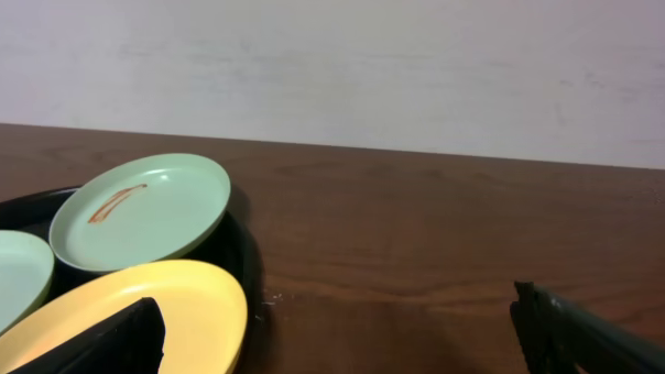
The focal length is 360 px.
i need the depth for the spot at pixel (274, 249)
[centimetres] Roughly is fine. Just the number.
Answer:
39
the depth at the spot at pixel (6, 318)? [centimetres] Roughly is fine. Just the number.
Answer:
28
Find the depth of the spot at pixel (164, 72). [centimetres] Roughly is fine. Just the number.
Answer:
59
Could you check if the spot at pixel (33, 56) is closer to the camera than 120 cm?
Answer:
yes
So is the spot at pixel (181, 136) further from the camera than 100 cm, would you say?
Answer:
no
